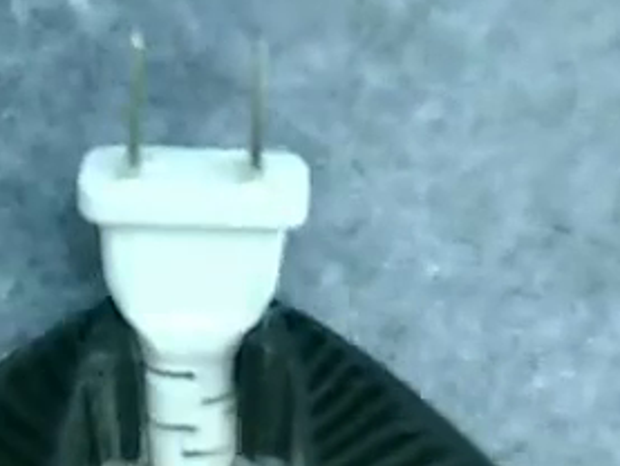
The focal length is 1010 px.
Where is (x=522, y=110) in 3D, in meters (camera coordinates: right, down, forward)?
(0.026, -0.015, 0.124)

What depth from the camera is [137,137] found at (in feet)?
0.35

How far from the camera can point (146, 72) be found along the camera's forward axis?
115mm

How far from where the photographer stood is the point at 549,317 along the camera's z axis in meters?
0.13

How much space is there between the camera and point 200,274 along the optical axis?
0.11 m

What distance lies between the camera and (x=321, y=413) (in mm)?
106

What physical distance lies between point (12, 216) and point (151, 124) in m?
0.02

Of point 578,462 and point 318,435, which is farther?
point 578,462

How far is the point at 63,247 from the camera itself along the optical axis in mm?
121

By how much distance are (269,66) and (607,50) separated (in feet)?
0.13

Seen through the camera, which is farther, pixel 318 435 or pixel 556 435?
pixel 556 435

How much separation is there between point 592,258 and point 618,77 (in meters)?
0.02

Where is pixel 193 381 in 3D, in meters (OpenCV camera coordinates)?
(-0.013, 0.017, 0.116)

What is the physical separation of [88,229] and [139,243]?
0.02 meters

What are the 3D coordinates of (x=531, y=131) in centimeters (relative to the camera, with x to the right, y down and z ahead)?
(2.7, -1.3, 12.5)

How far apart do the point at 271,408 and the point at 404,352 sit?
0.03m

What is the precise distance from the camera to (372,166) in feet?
0.41

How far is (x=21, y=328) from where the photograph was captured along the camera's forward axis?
123 mm

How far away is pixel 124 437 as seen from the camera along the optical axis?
0.11m

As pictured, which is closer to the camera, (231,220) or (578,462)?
(231,220)
